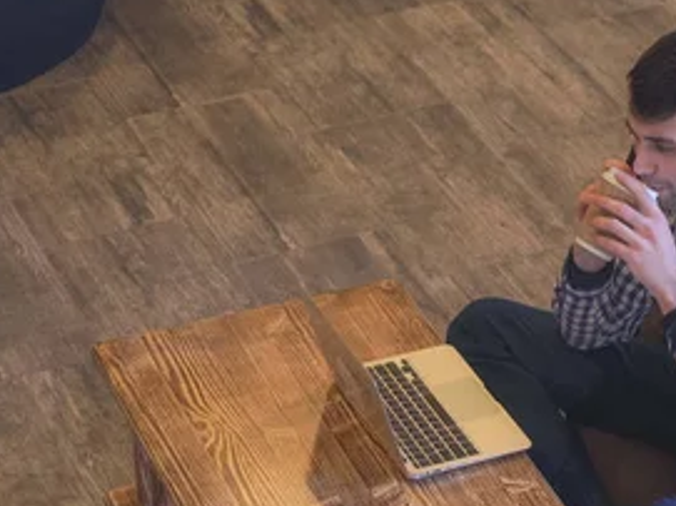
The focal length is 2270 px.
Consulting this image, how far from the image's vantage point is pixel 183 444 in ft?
9.26

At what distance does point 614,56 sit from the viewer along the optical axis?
4.54 m

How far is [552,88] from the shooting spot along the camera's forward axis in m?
4.43

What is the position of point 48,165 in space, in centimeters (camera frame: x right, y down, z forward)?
(-53, -16, 418)

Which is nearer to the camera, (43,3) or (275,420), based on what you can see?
(275,420)

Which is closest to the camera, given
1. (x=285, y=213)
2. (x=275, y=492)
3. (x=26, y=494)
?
(x=275, y=492)

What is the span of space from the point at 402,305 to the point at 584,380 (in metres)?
0.30

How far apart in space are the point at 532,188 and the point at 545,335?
90cm

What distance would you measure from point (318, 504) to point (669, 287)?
52 centimetres

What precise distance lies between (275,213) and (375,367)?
111cm

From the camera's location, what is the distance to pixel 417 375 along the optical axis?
9.64ft

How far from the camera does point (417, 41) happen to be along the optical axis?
4580mm

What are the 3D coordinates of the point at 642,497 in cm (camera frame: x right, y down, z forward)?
(43, 34, 317)

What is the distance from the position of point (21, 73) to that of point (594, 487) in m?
1.72

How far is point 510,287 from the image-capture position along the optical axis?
383 cm

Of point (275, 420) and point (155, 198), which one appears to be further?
point (155, 198)

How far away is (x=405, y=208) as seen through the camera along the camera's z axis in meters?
4.05

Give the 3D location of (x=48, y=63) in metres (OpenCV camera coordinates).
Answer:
(-0.56, -0.37, 4.46)

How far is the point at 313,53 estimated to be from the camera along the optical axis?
4.54 meters

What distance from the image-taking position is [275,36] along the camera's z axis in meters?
4.61

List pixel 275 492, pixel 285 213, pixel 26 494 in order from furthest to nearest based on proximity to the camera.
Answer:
pixel 285 213 > pixel 26 494 > pixel 275 492

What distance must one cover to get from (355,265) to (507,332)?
0.66 metres

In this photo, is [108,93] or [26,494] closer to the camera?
[26,494]
